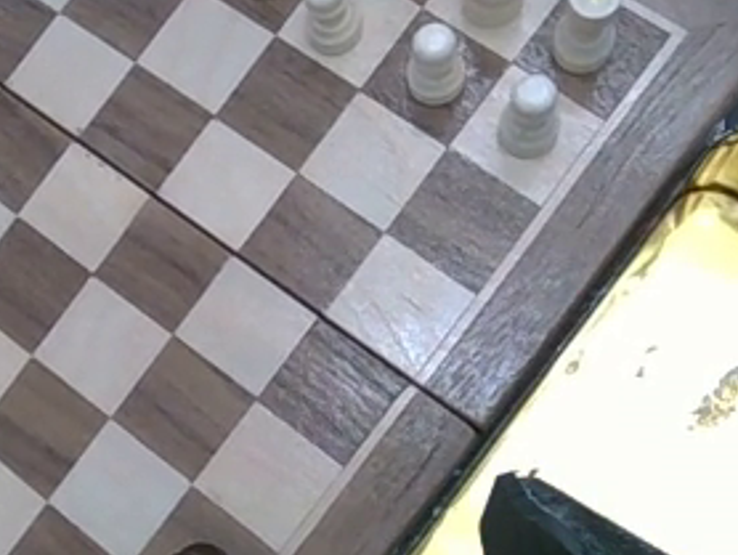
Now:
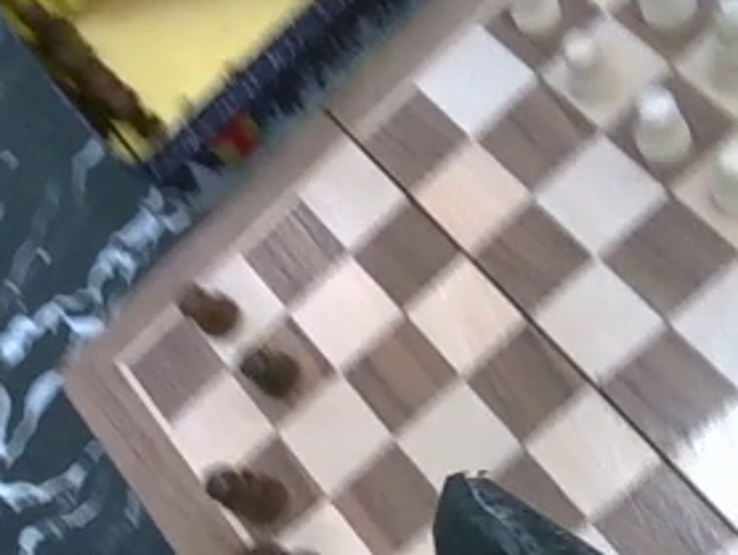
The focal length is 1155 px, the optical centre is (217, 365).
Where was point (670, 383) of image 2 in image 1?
[146, 121]
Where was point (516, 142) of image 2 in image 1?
out of view
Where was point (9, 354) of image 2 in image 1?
out of view
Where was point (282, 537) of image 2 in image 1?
out of view
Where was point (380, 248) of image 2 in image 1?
out of view
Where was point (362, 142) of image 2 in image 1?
out of view
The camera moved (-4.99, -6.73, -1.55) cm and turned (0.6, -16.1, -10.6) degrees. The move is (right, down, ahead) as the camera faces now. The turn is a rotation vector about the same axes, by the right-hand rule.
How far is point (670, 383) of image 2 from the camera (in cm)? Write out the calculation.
Match in image 1: (146, 121)
Lens distortion: small
Corrected for the turn = (146, 121) rotated by (-0.6, 16.1, 10.6) degrees = (520, 148)
Disparity in y = 148 − 383 = -235 px
Pixels from centre = 148 − 365 = -217 px
Depth = (focal length × move down − pixels from centre × move ahead) ÷ disparity = (1155 × (-6.73) − (-217) × (-1.55)) ÷ (-235) = (-7773.15 − 336.35) ÷ (-235) = -8109.5 ÷ (-235) = 34.5 cm
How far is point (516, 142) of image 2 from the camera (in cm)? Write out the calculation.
Match in image 1: out of view, so can't triangulate
Depth ≈ 38.5 cm
